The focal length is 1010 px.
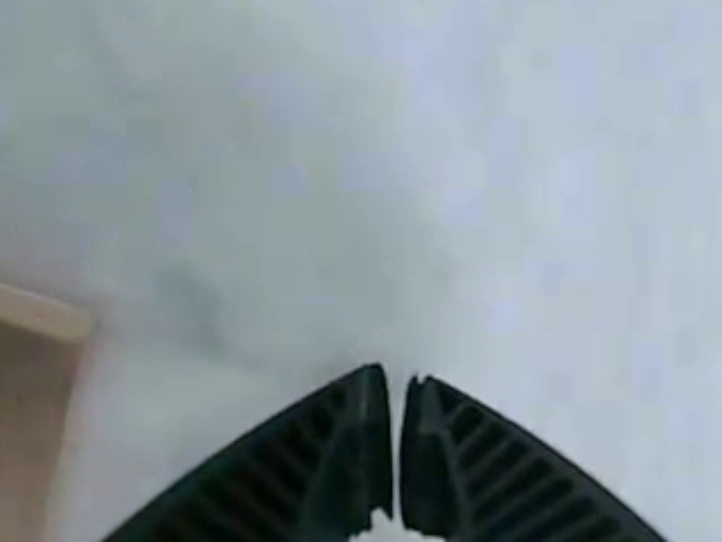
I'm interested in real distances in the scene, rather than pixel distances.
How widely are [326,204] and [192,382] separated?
3.0 centimetres

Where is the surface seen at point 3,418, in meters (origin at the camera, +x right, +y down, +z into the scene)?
(-0.043, 0.018, 0.126)

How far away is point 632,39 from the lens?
0.375 feet

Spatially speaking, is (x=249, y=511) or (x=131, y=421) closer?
(x=249, y=511)

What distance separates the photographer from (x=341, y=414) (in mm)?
116

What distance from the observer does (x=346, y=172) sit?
0.121 m

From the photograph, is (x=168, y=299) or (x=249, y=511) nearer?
(x=249, y=511)

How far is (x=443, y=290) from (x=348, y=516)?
0.098 ft

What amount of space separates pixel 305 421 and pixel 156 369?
27 mm

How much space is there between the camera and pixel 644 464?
5.28 inches

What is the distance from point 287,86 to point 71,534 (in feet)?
0.226

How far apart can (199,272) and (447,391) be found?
0.112 ft

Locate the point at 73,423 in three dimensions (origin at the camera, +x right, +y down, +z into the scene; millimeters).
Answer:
(-37, 20, 135)

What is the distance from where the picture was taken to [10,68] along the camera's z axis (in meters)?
0.119

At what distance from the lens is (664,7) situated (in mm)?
113

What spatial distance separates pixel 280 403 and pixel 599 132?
0.053 metres

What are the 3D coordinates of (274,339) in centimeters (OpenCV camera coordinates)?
(-1.1, 0.9, 13.0)

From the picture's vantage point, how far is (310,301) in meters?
0.128

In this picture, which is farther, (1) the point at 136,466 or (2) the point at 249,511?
(1) the point at 136,466

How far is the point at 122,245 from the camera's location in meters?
0.126

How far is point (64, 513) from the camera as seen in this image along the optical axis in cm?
14.1
